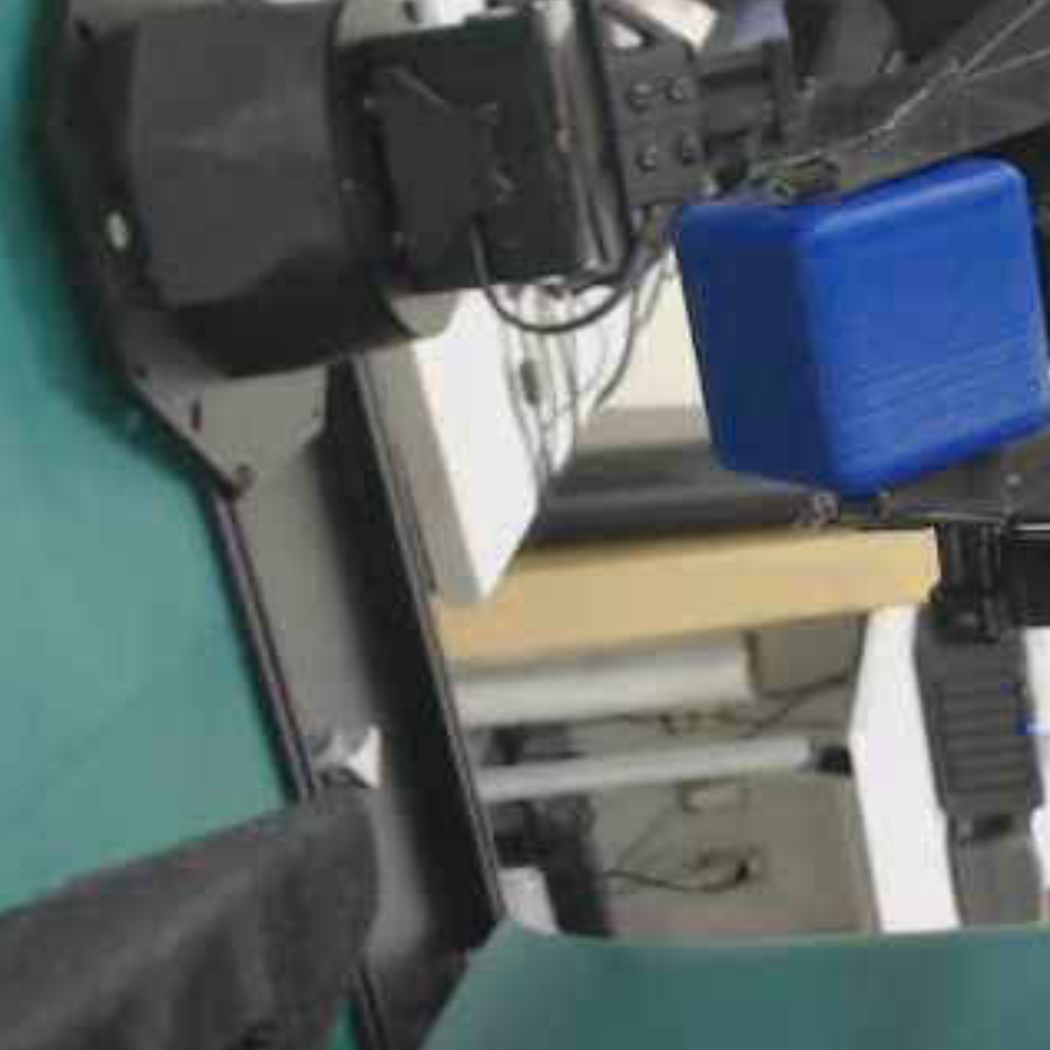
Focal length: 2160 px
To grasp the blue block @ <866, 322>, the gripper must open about 2.0 in.
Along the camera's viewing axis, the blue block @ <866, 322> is 11.6 in out.
